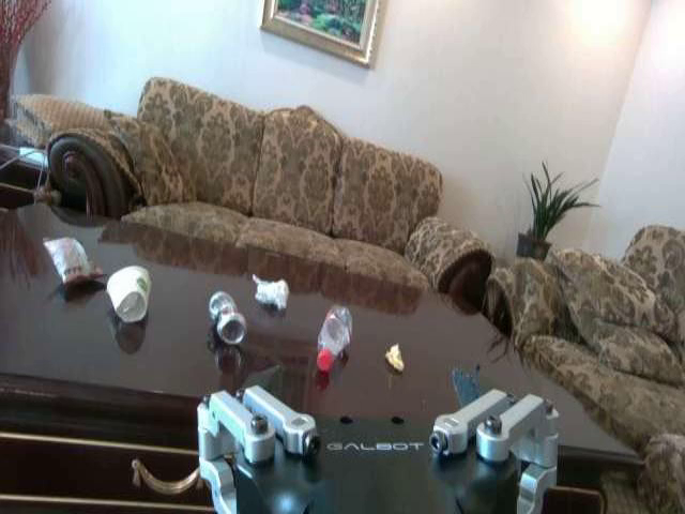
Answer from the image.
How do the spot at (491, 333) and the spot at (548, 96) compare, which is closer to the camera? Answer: spot at (491, 333)
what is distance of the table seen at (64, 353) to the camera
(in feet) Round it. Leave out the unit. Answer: 2
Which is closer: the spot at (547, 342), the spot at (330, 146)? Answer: spot at (547, 342)
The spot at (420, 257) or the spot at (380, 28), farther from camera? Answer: spot at (380, 28)
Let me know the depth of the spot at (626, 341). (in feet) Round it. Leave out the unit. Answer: 5
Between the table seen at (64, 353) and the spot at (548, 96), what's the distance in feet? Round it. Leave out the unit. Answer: 11
